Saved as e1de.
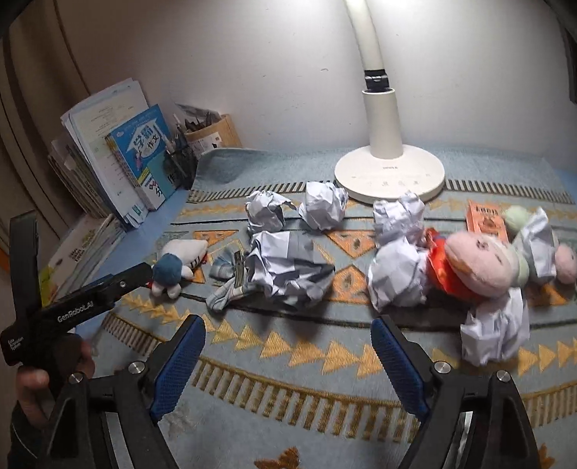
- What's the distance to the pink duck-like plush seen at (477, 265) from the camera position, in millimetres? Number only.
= 102
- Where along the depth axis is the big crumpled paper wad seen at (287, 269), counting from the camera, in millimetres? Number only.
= 185
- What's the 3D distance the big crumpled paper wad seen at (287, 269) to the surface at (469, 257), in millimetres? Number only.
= 130
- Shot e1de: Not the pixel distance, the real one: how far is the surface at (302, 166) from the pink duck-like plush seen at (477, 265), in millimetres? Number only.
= 324
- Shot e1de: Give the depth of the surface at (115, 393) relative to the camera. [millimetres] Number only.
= 47
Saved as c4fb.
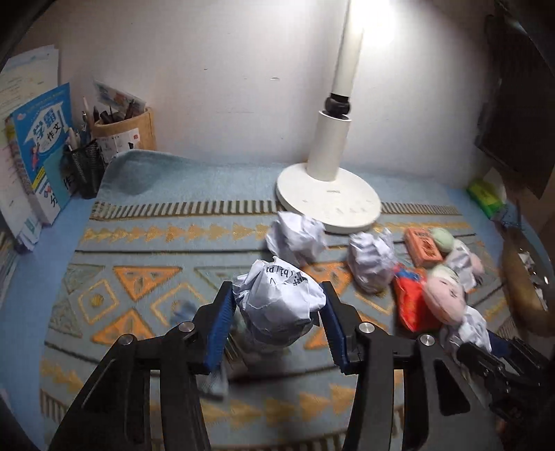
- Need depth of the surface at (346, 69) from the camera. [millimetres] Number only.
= 195
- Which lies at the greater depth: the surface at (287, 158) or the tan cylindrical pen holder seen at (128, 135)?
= surface at (287, 158)
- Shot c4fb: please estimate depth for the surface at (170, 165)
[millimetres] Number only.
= 282
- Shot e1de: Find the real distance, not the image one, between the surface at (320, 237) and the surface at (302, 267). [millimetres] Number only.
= 76
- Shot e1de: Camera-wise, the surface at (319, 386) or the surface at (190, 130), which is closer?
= surface at (319, 386)
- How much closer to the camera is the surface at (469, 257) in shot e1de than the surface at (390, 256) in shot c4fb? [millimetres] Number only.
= 68
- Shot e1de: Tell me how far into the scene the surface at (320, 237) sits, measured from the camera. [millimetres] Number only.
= 255
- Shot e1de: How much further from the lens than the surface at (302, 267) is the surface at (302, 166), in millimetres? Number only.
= 202
